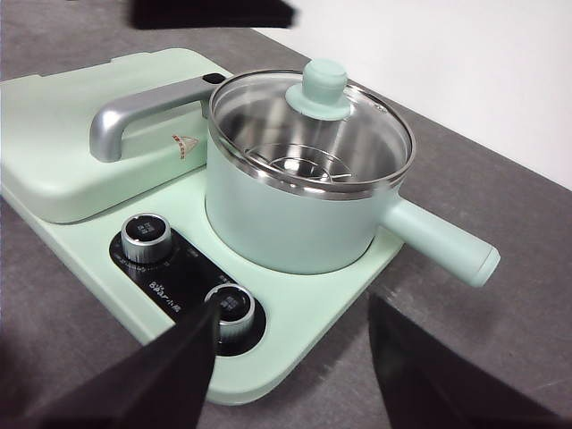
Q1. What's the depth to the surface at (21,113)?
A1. Close to 33.2 centimeters.

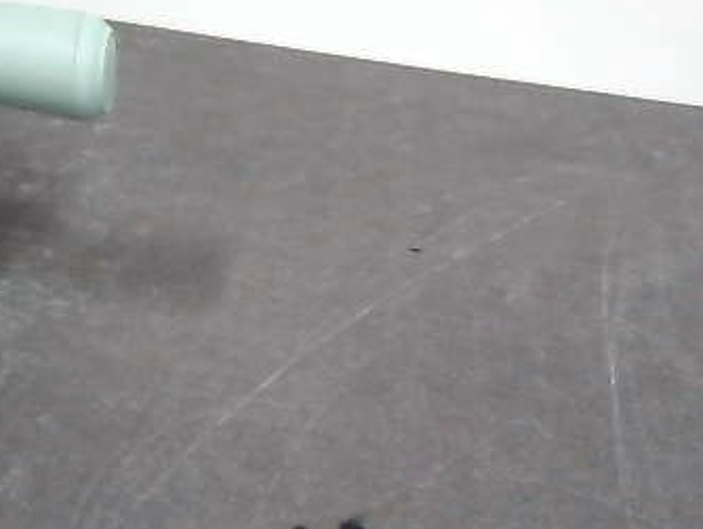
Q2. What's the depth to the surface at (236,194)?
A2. Close to 48.1 centimeters.

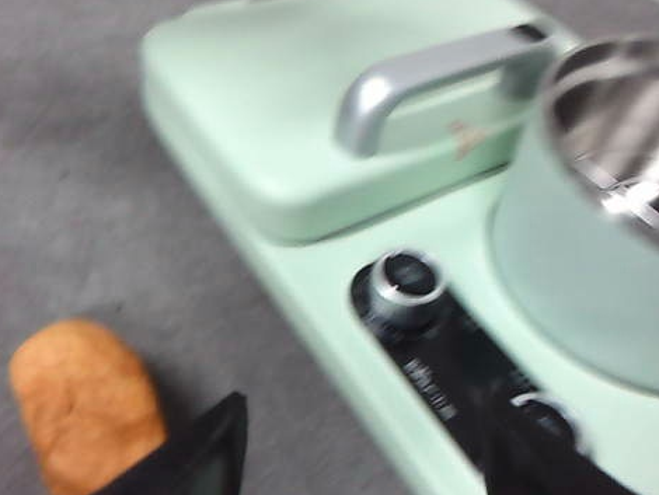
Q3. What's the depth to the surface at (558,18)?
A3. Close to 59.7 centimeters.

